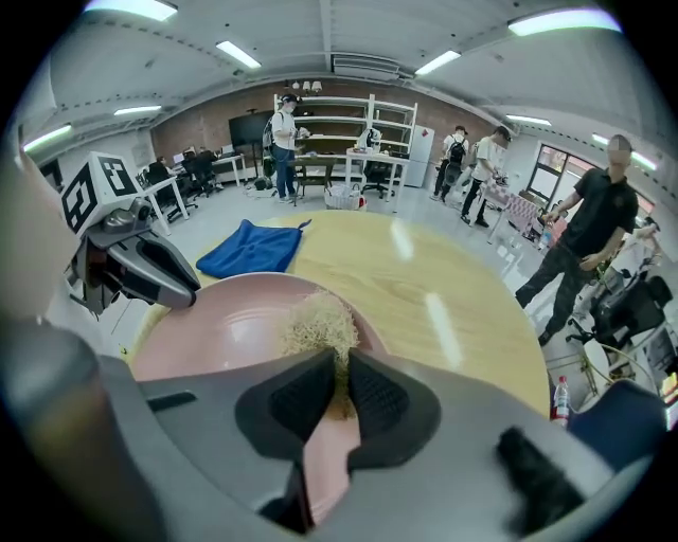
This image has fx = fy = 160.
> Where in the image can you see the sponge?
[317, 328]
